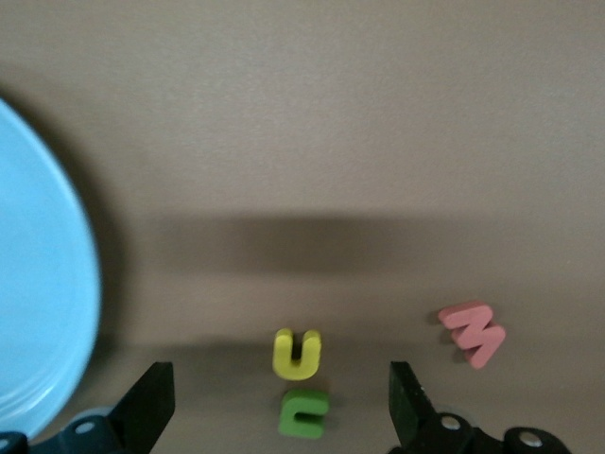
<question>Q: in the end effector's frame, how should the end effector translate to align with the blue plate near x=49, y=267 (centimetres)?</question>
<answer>11 cm left and 4 cm up</answer>
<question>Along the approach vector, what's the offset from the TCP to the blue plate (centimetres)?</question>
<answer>1 cm</answer>
